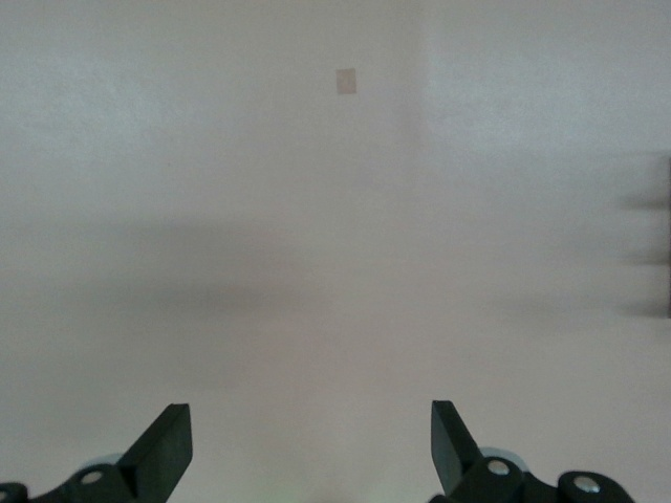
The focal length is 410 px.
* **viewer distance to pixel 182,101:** 20.2 inches
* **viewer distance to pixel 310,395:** 23.6 inches
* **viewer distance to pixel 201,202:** 21.3 inches
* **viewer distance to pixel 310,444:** 24.3 inches
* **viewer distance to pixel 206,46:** 19.6 inches
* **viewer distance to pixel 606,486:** 3.6 inches
